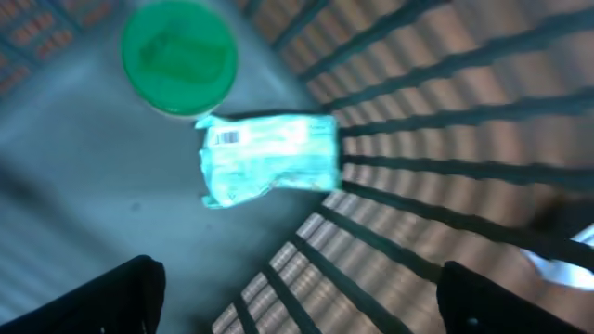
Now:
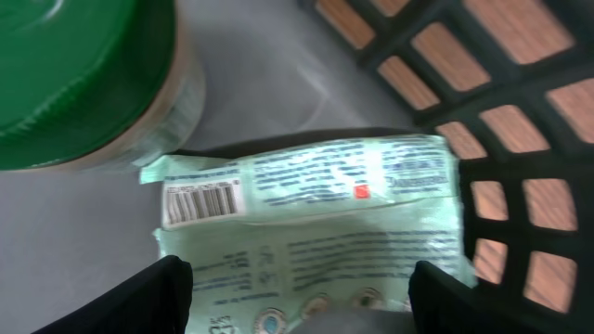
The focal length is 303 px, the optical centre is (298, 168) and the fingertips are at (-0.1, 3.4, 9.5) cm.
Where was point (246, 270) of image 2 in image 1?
[244, 167]
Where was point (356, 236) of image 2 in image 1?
[292, 156]
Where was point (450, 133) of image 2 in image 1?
[337, 114]
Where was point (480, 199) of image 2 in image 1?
[347, 144]
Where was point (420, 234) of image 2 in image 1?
[319, 156]
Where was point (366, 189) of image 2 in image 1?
[297, 136]
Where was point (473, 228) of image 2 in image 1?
[345, 158]
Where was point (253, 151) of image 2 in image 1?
[248, 116]
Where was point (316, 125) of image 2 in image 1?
[275, 106]
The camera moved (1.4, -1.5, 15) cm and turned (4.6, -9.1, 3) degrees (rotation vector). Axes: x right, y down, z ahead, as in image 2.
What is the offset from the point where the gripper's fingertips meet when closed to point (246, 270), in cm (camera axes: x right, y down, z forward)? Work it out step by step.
In image 1: (244, 167)
Lens distortion: small
With the camera's turn undone = (244, 167) rotated by (-4.6, 9.1, -3) degrees = (293, 193)
Disparity in y = 193 − 270 = -77 px
Pixels from centre = 193 − 168 = 25 px
Depth = (focal length × move down − pixels from centre × move ahead) / disparity = (303 × (-1.5) − 25 × 15) / (-77) = (-454.5 − 375) / (-77) = -829.5 / (-77) = 10.8 cm
Right of the camera = (x − centre x) × depth / focal length = (246 − 298) × 10.8 / 303 = -1.9 cm
Down from the camera = (y − centre y) × depth / focal length = (270 − 168) × 10.8 / 303 = 3.6 cm
From the fingertips = (right, down, depth) − fingertips = (-1.9, 3.6, 10.8) − (-0.1, 3.4, 9.5) = (-1.8, 0.2, 1.3) cm
Between the fingers? maybe
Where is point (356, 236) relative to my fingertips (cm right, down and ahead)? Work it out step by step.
In image 1: (292, 156)
Lens distortion: small
With the camera's turn undone = (292, 156) rotated by (-4.6, 9.1, -3) degrees = (340, 179)
Disparity in y = 179 − 236 = -57 px
Pixels from centre = 179 − 168 = 11 px
Depth = (focal length × move down − pixels from centre × move ahead) / disparity = (303 × (-1.5) − 11 × 15) / (-57) = (-454.5 − 165) / (-57) = -619.5 / (-57) = 10.9 cm
Right of the camera = (x − centre x) × depth / focal length = (356 − 298) × 10.9 / 303 = 2.1 cm
Down from the camera = (y − centre y) × depth / focal length = (236 − 168) × 10.9 / 303 = 2.4 cm
From the fingertips = (right, down, depth) − fingertips = (2.1, 2.4, 10.9) − (-0.1, 3.4, 9.5) = (2.2, -1.0, 1.4) cm
Between the fingers? no
